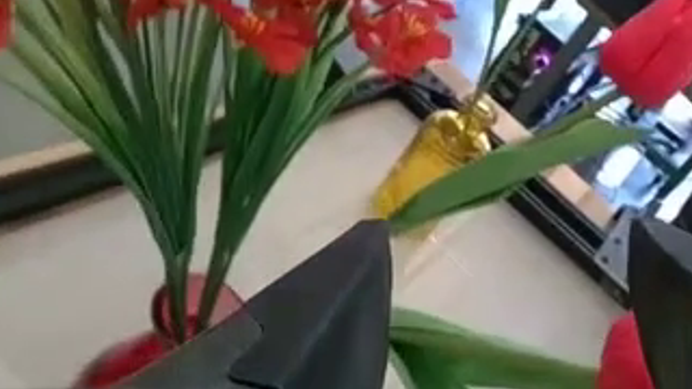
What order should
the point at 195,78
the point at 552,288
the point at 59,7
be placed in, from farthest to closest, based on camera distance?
1. the point at 552,288
2. the point at 195,78
3. the point at 59,7

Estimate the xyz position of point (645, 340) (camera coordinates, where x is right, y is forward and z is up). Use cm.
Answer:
(4.3, 9.7, -2.1)

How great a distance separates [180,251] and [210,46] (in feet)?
0.299

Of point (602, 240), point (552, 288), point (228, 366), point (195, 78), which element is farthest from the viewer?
point (602, 240)

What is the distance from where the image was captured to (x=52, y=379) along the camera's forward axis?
386 millimetres

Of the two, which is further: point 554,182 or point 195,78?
point 554,182

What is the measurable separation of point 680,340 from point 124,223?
1.414ft

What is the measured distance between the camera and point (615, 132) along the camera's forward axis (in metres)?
0.262

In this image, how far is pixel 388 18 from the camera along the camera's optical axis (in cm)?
24.8

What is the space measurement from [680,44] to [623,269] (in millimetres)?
539

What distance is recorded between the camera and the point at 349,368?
82 millimetres

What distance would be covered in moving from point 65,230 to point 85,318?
0.064 metres

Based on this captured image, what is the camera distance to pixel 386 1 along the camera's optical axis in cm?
24.6

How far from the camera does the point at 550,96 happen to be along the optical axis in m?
2.091

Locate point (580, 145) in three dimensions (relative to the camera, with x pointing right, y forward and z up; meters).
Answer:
(0.092, 0.264, 0.019)

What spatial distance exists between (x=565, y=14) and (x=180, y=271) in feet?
8.925

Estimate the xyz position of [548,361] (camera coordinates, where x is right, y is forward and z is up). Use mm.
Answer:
(56, 191, -46)

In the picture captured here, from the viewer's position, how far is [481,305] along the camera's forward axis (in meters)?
0.599

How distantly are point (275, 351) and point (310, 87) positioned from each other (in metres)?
0.215

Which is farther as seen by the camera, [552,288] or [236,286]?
[552,288]

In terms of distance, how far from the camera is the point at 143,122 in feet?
0.829

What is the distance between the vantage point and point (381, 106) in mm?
759

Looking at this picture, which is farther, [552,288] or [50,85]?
[552,288]
